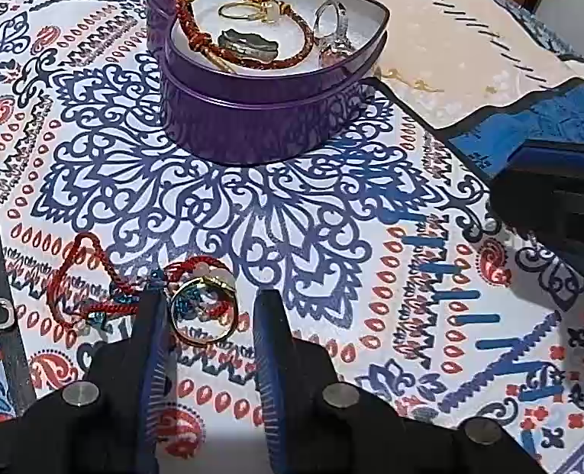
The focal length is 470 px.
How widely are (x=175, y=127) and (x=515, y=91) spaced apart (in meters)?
0.170

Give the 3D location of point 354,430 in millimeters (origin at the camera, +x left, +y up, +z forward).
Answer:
(-11, -32, 73)

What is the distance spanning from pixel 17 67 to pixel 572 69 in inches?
12.77

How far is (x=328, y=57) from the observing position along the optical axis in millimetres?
161

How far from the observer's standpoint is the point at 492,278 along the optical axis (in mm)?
137

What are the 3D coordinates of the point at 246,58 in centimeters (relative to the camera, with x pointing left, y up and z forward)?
(1.4, 5.9, 14.8)

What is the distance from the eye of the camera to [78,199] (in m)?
0.134

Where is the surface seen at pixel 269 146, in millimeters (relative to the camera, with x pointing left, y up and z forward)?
(7, 29, 149)

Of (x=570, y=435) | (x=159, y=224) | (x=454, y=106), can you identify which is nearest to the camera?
(x=570, y=435)

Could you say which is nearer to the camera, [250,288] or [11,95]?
[250,288]

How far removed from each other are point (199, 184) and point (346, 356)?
0.226 ft

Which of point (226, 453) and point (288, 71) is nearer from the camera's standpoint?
point (226, 453)

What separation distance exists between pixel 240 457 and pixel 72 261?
0.237 feet

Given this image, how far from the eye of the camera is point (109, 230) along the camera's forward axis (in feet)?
0.424

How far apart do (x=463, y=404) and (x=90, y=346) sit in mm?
101

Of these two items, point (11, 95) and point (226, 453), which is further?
point (11, 95)

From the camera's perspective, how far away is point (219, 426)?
10.8 centimetres

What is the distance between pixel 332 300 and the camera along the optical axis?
0.130m

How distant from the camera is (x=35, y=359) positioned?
0.114 metres

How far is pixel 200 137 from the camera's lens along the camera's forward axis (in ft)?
0.473

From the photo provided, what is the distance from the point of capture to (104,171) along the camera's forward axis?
5.46 inches

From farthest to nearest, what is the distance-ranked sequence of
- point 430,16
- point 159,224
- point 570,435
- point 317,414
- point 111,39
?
point 430,16
point 111,39
point 159,224
point 570,435
point 317,414

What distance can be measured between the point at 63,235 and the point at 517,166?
0.133 meters
